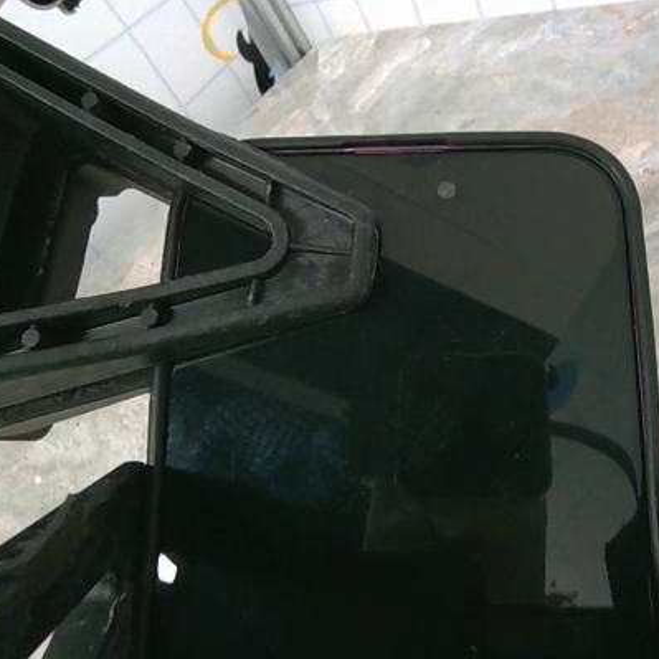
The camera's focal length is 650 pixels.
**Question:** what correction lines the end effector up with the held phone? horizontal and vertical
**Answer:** Left by 0.0 inches; up by 0.5 inches

